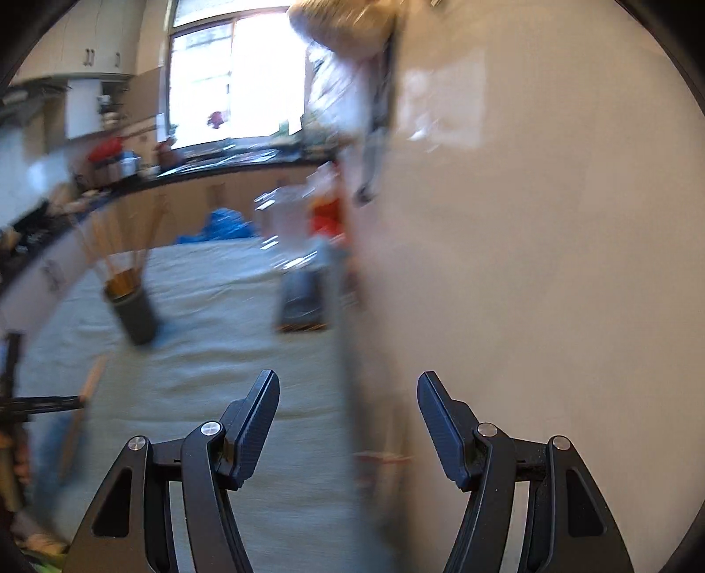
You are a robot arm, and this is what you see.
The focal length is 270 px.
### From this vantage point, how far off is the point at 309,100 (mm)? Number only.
1508

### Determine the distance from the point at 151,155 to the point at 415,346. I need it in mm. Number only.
2275

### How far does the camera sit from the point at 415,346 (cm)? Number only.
43.7

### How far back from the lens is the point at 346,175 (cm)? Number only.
109.3

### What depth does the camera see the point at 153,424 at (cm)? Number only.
24.7

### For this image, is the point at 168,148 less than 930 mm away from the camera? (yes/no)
no

